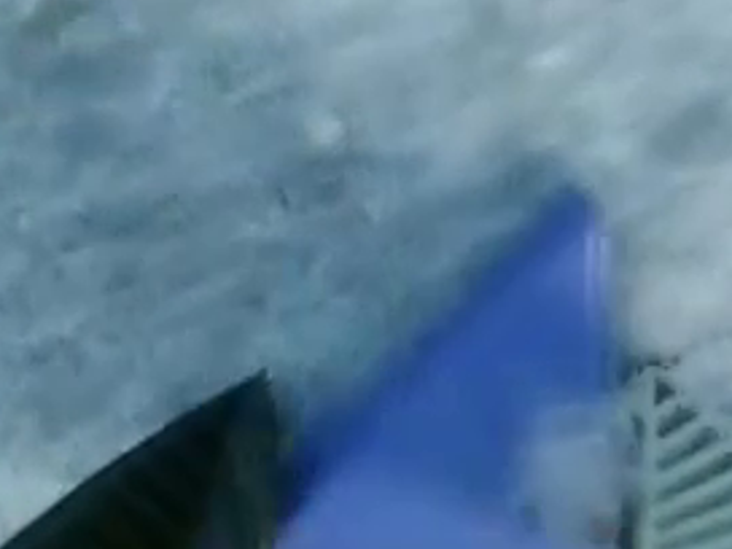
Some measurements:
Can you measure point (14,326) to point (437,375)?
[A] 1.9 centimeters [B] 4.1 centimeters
B
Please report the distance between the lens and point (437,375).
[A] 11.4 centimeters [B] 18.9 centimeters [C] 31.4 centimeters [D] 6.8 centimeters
A
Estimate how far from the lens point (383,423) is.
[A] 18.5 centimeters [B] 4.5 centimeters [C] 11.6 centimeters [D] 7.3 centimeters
C
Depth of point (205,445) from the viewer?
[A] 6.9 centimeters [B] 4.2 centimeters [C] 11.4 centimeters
C
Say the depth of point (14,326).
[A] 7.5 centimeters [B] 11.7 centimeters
B
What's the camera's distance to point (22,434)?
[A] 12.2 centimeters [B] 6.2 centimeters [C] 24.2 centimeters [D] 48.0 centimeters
A
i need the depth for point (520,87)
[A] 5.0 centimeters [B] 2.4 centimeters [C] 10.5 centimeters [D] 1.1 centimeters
C
